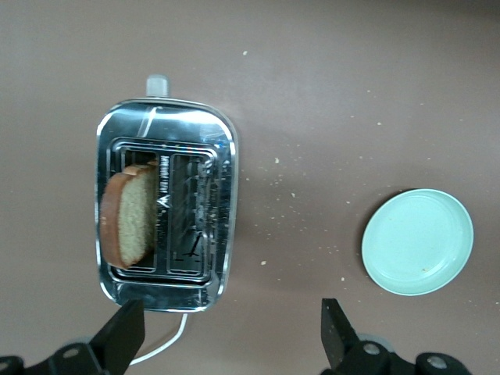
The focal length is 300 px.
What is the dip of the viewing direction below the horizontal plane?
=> Approximately 79°
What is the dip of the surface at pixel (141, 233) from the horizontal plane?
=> Approximately 79°
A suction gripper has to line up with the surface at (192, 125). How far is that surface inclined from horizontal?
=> Approximately 2°
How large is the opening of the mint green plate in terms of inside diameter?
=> Approximately 18 centimeters
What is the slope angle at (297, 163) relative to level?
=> Approximately 0°
